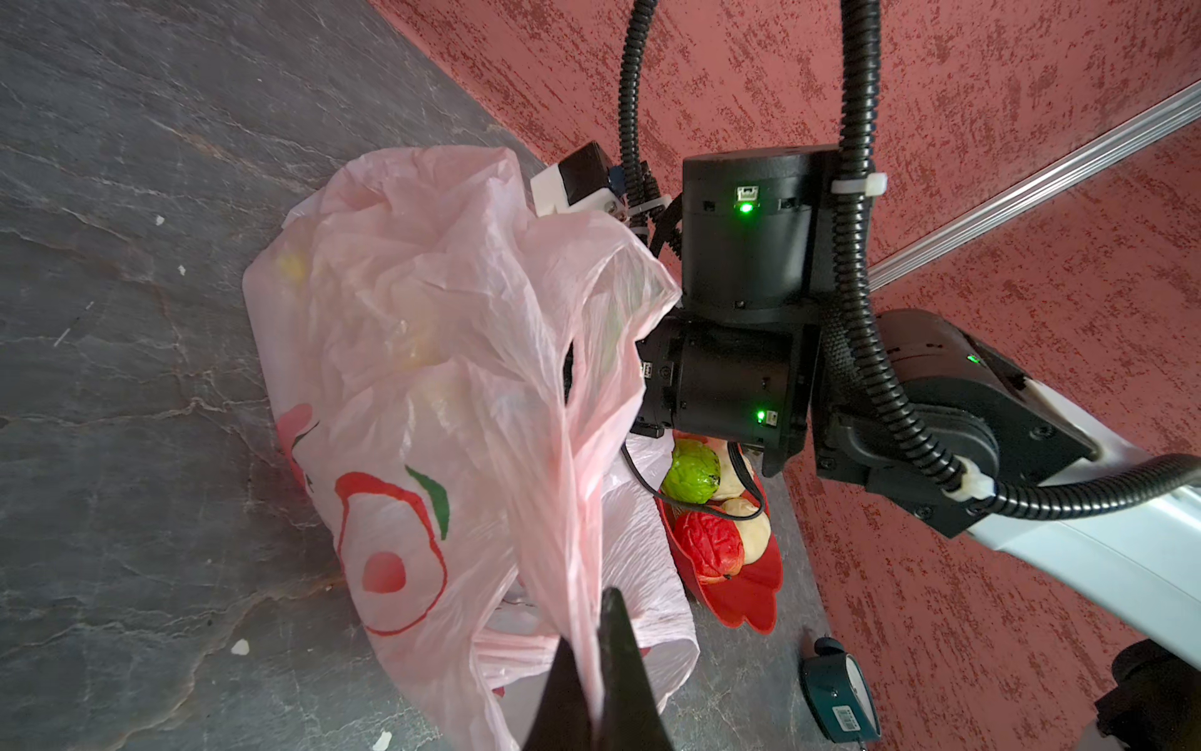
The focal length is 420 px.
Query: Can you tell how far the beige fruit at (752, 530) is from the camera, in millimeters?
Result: 465mm
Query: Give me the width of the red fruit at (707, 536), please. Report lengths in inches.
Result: 2.3in
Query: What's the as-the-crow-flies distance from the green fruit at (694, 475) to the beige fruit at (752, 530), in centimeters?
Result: 9.3cm
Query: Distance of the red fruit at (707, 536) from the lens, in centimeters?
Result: 42.0cm
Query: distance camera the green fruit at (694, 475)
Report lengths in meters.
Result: 0.447m
